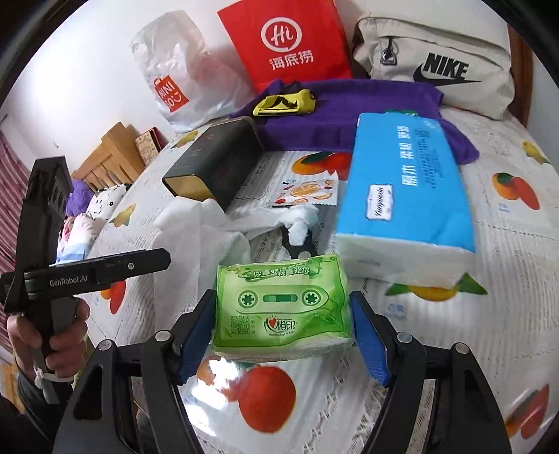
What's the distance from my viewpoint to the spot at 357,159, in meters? The distance between the lens and the spot at 357,159 is 0.146 meters.
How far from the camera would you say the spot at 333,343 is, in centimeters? The camera is separated from the spot at 333,343 by 9.2 centimeters.
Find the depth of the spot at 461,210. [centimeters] The z-distance from the camera to the spot at 461,210 is 9.6 centimeters.
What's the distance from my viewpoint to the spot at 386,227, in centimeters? Seen from the camera, the spot at 386,227 lies at a depth of 10.7 centimeters.
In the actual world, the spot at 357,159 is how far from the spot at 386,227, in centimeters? The spot at 386,227 lies at a distance from the spot at 357,159 of about 6.6 centimeters.
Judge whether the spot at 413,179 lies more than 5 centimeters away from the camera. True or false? True
